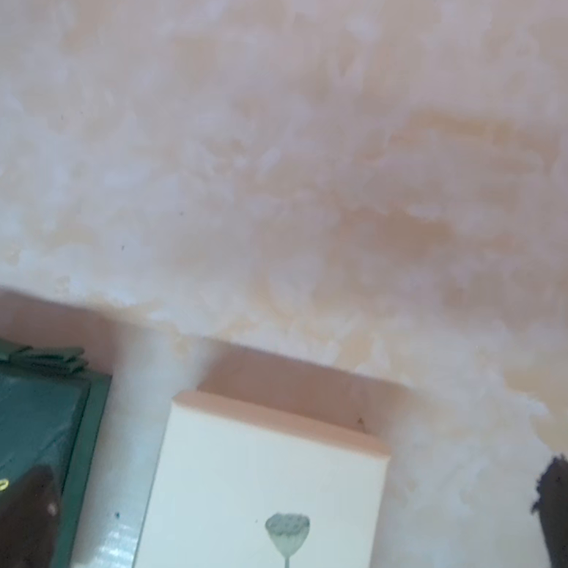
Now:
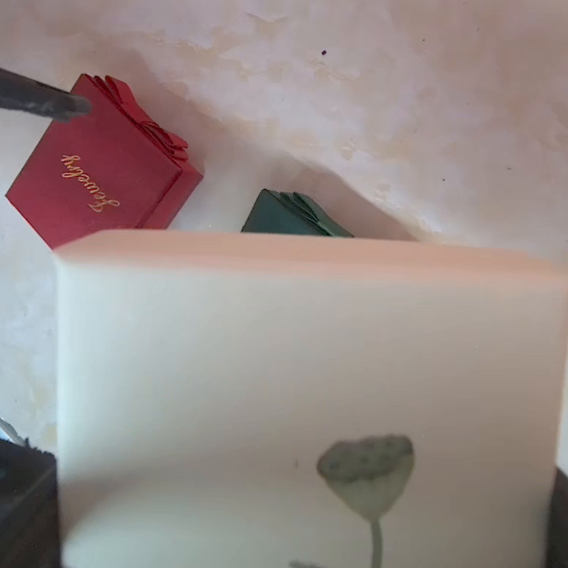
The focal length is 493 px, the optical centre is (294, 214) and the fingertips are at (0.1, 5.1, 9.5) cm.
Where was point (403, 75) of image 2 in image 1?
[50, 158]
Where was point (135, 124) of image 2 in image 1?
out of view
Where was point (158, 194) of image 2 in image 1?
out of view
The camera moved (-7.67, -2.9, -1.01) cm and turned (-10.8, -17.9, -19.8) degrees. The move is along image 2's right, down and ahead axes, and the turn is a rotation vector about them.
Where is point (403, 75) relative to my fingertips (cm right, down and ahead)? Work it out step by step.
In image 1: (50, 158)
Lens distortion: small
Corrected for the turn = (50, 158) rotated by (10.8, 17.9, 19.8) degrees = (258, 19)
Parallax in x = 258 − 403 = -145 px
Pixels from centre = 258 − 294 = -36 px
Depth = (focal length × move right − pixels from centre × move ahead) ÷ parallax = (493 × (-7.67) − (-36) × (-1.01)) ÷ (-145) = (-3781.31 − 36.36) ÷ (-145) = -3817.67 ÷ (-145) = 26.3 cm
Right of the camera ≈ 5.8 cm
Down from the camera ≈ -6.9 cm
From the fingertips = (right, down, depth) − fingertips = (5.8, -6.9, 26.3) − (0.1, 5.1, 9.5) = (5.7, -12.0, 16.8) cm
Between the fingers? no
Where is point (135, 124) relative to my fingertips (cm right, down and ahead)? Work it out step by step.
In image 1: out of view, so can't triangulate
Estimated depth ≈ 26.6 cm
Right of the camera ≈ -8.6 cm
Down from the camera ≈ -4.5 cm
From the fingertips = (right, down, depth) − fingertips = (-8.6, -4.5, 26.6) − (0.1, 5.1, 9.5) = (-8.7, -9.6, 17.1) cm
Between the fingers? no
